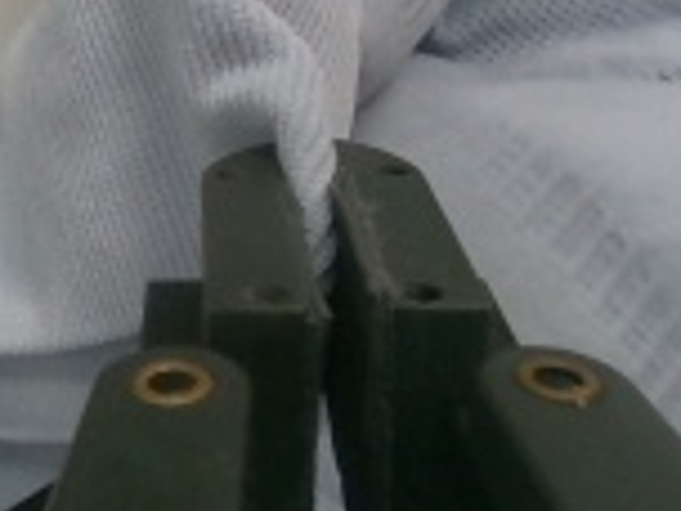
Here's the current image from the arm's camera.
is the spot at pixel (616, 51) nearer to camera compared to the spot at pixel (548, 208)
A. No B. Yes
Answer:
A
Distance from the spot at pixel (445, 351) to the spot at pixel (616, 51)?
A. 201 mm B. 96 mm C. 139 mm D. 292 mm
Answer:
A
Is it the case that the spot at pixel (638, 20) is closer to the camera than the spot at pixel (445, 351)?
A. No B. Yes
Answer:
A
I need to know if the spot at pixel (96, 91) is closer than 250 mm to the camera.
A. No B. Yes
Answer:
B
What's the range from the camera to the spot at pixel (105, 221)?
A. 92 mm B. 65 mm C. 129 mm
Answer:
C
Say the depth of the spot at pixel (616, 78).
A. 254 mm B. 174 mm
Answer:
A
